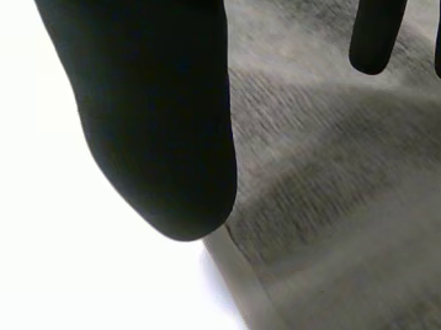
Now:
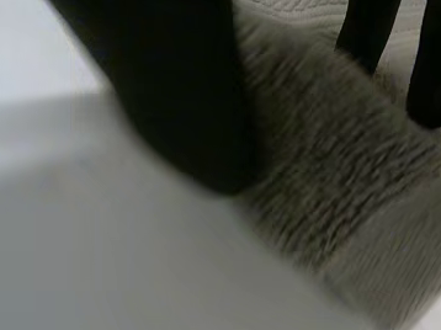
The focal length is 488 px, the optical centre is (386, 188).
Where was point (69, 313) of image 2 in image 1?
out of view
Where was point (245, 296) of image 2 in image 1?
out of view
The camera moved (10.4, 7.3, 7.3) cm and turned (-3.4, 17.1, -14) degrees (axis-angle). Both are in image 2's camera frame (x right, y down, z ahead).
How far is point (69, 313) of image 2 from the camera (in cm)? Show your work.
Same point in image 1: out of view, so can't triangulate
Depth: about 8.4 cm
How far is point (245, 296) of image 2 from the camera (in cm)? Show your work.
Same point in image 1: out of view, so can't triangulate
Depth: about 10.5 cm
